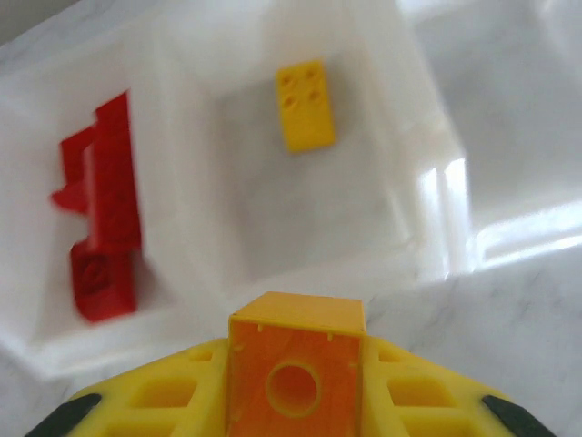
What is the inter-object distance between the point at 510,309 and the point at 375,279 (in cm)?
8.0

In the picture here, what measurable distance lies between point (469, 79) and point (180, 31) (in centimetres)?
17.8

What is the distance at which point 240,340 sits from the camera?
81 millimetres

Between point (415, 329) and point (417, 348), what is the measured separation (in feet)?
0.033

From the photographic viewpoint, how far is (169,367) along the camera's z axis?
7.4 centimetres

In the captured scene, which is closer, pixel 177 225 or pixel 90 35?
pixel 177 225

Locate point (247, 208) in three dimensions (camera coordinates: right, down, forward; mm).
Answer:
(-29, -9, 240)

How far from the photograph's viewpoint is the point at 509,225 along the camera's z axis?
0.517 ft

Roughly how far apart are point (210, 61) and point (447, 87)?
0.153 m

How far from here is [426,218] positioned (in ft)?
0.500

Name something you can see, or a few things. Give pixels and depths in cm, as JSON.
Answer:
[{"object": "hollow underside", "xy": [296, 350], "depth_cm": 8.0}]

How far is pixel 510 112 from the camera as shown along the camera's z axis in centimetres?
21.3

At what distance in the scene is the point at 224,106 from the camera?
0.264 metres

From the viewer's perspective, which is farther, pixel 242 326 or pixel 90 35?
pixel 90 35

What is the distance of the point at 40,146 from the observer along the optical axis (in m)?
0.249

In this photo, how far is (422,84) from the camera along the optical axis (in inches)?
5.80

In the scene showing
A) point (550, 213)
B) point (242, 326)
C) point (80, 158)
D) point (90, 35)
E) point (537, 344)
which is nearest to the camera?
point (242, 326)

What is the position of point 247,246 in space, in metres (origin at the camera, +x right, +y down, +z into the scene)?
(-0.028, 0.016, 0.233)
